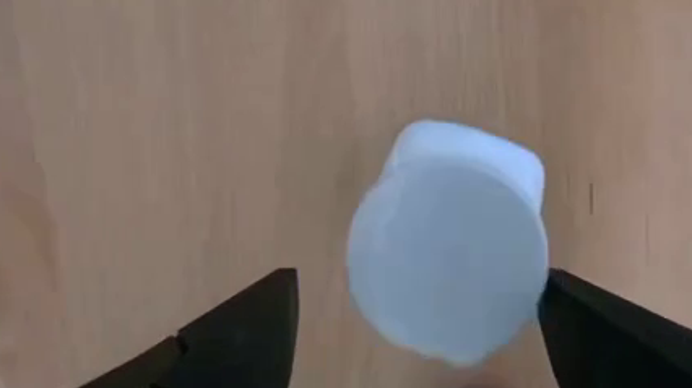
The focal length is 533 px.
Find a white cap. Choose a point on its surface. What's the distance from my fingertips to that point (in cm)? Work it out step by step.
Where the fingertips would meet: at (427, 287), depth ≈ 10.9 cm
White cap: at (447, 242), depth ≈ 10.5 cm
Forward = object depth - fingertip depth = 10.5 - 10.9 = -0.4 cm
Right of the fingertips ≈ 0.4 cm
Down from the fingertips ≈ -1.0 cm
Straight-line distance = sqrt(forward^2 + right^2 + down^2) = sqrt((-0.4)^2 + 0.4^2 + (-1.0)^2) = 1.1 cm
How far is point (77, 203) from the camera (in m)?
0.231
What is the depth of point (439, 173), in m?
0.104
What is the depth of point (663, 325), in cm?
7.9
